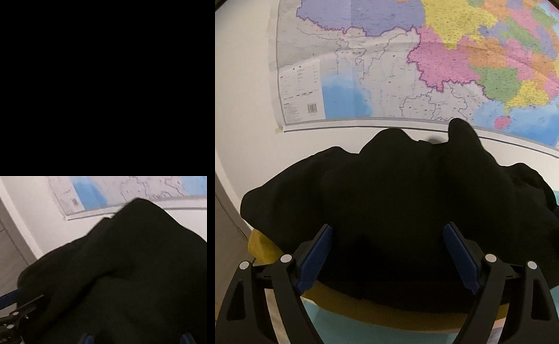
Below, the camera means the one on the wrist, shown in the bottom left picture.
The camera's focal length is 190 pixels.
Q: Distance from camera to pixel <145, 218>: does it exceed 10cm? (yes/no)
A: yes
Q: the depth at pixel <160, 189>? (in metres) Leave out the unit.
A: 0.265
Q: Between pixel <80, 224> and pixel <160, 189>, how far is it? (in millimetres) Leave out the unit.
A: 321
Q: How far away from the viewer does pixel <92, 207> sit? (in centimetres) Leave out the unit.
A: 44.5
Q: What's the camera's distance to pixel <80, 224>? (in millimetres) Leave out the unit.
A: 548
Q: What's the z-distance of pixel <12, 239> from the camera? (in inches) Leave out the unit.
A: 46.0
